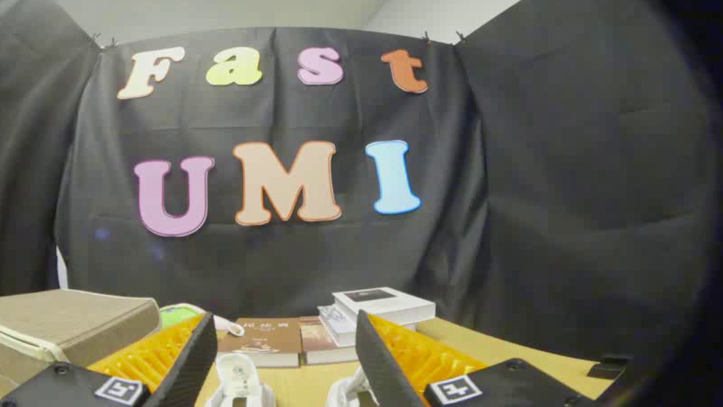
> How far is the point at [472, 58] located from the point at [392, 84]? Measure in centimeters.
49 cm
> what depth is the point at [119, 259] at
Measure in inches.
30 in
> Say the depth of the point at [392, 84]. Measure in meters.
1.23 m
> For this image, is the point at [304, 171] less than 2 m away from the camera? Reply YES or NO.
YES
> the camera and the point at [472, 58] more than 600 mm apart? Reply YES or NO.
YES
